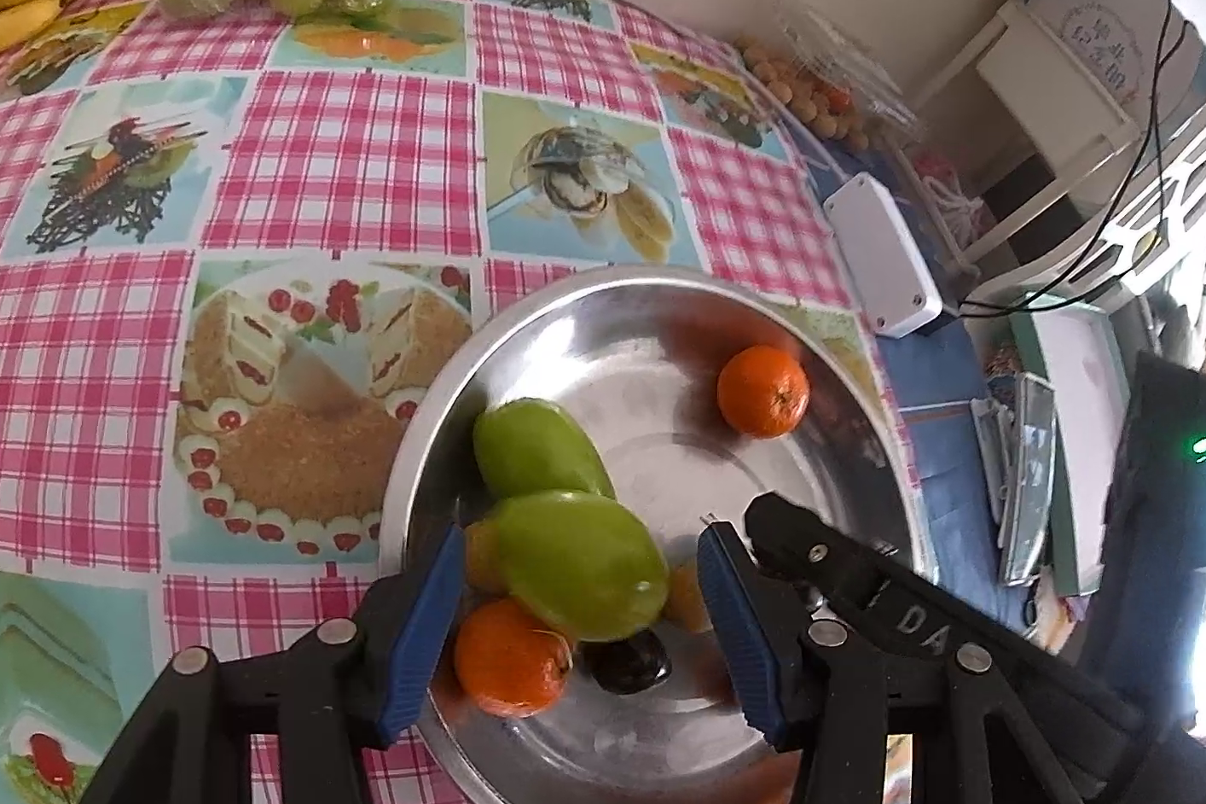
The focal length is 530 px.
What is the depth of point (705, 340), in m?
0.226
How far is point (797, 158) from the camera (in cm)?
36.1
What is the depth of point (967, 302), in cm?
39.3
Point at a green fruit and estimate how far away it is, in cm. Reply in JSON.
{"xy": [526, 444], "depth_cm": 15.7}
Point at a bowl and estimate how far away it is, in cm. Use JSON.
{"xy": [659, 783], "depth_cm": 15.5}
